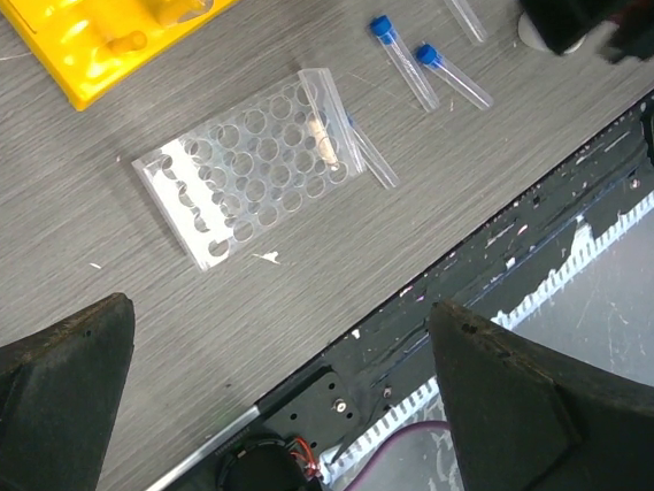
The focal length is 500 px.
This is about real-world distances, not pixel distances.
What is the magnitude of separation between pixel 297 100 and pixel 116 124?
0.385 feet

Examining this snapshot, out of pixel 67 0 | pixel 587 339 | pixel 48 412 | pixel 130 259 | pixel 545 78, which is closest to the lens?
pixel 48 412

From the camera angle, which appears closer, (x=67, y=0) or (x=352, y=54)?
(x=67, y=0)

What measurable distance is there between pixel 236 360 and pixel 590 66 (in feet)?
1.361

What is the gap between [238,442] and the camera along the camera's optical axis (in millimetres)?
393

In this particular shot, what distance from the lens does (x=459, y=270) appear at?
0.467 m

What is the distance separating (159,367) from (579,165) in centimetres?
43.6

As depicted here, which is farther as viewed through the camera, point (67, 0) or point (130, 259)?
point (130, 259)

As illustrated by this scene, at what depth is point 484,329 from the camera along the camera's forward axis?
0.375ft

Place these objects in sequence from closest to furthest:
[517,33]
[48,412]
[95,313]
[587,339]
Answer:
[48,412] → [95,313] → [517,33] → [587,339]

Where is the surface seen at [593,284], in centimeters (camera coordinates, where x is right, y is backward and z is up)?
(29.5, -57.5, -4.3)

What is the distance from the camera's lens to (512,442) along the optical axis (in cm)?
9.7

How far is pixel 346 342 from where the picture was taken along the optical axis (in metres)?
0.426

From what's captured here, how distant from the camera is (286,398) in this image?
40.8 centimetres

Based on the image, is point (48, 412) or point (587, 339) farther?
point (587, 339)

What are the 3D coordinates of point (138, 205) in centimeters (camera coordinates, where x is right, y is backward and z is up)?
(-12.1, -30.9, 2.6)

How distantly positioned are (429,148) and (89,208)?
0.263 metres

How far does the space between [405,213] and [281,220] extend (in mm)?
127

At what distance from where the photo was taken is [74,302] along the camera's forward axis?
0.306 meters

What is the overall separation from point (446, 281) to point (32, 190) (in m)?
0.343

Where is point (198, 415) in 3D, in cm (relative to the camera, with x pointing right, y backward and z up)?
(-9.9, -37.6, -13.1)

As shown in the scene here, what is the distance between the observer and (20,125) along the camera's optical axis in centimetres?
26.4

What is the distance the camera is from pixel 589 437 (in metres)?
0.073
